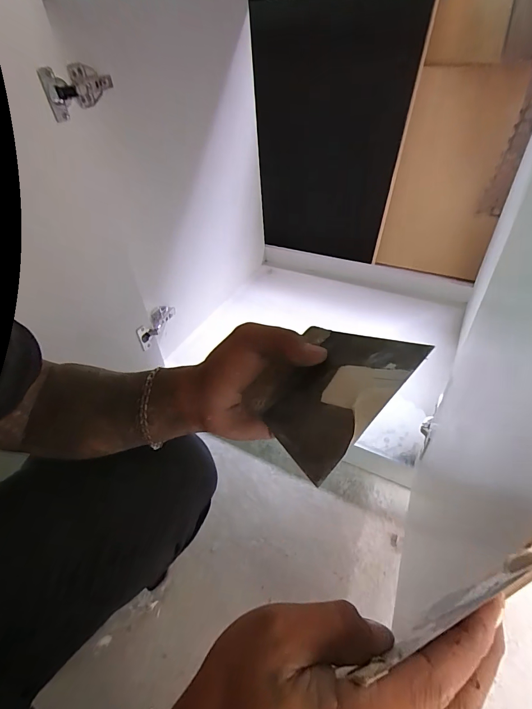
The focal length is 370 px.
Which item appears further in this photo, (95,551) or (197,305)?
(197,305)

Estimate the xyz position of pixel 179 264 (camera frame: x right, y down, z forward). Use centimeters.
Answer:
(-35.9, -37.3, 151.3)

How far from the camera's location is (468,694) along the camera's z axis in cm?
15.3

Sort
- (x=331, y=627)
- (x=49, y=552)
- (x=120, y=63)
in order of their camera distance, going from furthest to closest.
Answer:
1. (x=120, y=63)
2. (x=49, y=552)
3. (x=331, y=627)

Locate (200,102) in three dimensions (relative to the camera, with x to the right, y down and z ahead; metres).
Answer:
(-0.133, -0.513, 0.744)

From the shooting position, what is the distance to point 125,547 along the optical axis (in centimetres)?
38.5

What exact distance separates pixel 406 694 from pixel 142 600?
56.7 centimetres

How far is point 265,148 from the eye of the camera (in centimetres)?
139.7

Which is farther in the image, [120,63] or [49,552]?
[120,63]

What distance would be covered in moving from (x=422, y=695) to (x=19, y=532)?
380 millimetres

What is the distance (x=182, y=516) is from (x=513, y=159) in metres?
1.276

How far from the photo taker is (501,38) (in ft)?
3.217

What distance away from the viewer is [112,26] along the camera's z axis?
58.9cm

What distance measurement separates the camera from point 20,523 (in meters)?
0.366

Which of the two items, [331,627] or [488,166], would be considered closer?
[331,627]

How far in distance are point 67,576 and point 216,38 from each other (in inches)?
30.57

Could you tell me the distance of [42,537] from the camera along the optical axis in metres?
0.368

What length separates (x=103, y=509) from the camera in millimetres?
399

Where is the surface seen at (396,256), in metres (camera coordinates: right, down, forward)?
(0.560, -0.422, 1.566)

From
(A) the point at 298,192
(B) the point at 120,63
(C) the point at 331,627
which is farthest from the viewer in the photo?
(A) the point at 298,192

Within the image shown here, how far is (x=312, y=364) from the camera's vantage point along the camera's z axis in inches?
10.47

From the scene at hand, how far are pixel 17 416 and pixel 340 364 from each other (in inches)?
12.48

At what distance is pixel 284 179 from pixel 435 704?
64.71 inches
